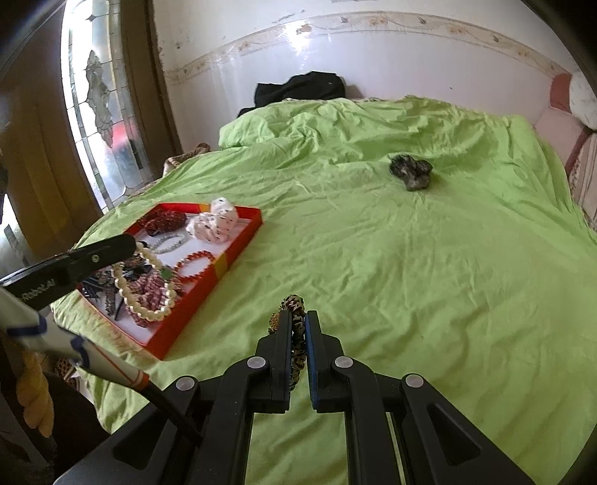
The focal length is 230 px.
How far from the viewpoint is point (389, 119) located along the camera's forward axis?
472mm

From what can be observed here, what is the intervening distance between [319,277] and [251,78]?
1.024 m

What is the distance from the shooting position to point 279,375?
75 millimetres

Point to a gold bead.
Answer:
(295, 328)

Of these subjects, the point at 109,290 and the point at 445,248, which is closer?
the point at 109,290

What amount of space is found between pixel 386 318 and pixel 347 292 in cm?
5.3

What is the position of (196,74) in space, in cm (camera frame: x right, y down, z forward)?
(-53.2, -99.6, 85.9)

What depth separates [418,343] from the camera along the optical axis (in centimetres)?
18.2

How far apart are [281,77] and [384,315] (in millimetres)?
1001

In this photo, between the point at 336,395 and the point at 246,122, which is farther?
the point at 246,122

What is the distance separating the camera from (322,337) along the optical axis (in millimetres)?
99

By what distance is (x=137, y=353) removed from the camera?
193mm

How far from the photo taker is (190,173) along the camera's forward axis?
2.111 ft

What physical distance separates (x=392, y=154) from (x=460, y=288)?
40.3cm

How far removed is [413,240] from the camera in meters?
0.296

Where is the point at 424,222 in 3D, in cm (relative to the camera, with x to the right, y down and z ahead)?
(21.0, -5.7, 32.4)

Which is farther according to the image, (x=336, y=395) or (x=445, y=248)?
(x=445, y=248)

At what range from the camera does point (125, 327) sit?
0.223m
